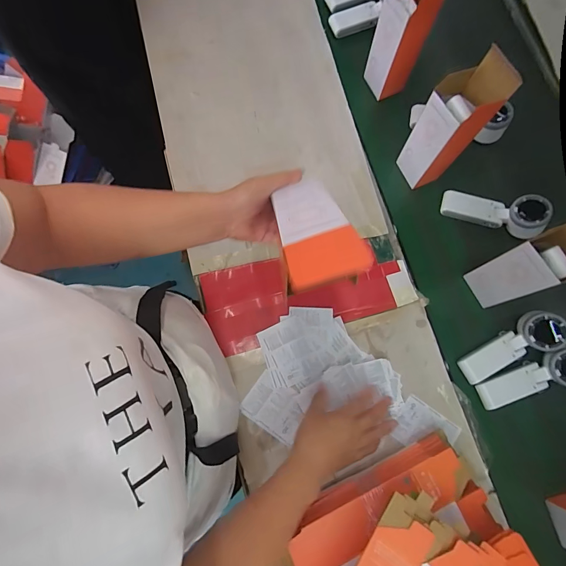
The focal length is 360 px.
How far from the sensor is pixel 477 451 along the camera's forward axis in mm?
527

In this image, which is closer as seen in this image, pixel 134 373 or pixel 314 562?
pixel 134 373

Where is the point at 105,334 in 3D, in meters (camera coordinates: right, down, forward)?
(-0.110, 0.032, 0.223)

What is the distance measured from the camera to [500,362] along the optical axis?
1.819 ft

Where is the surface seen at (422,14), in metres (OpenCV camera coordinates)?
(0.202, -0.389, 0.513)

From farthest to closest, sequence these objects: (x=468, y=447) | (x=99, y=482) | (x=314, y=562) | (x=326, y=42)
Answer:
1. (x=326, y=42)
2. (x=468, y=447)
3. (x=314, y=562)
4. (x=99, y=482)

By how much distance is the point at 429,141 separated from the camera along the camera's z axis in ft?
1.807

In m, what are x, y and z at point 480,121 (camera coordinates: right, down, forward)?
(0.266, -0.218, 0.477)

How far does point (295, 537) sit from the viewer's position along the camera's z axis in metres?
0.424

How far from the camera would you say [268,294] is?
58.5cm

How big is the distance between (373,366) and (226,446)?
9.87 inches

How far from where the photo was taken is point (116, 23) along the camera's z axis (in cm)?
72.8

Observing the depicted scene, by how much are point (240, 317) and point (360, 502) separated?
299 mm

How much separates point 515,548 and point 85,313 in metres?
0.470

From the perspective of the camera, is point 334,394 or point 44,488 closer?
point 44,488

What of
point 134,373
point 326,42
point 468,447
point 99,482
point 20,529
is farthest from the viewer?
point 326,42

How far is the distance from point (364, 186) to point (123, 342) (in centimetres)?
50.3

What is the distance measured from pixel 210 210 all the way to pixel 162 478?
0.836 ft

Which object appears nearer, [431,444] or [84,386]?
[84,386]

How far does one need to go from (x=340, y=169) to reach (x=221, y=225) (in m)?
0.328

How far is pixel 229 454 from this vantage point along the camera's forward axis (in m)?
0.406

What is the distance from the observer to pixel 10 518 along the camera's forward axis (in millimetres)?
160

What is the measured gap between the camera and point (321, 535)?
16.65 inches
